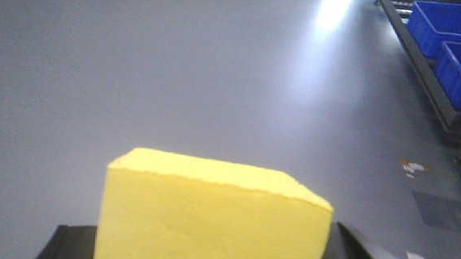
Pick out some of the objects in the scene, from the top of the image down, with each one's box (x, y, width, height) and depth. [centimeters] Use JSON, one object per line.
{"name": "blue plastic bin", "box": [407, 2, 54, 58], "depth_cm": 220.6}
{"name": "blue plastic bin", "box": [434, 42, 27, 69], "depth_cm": 198.2}

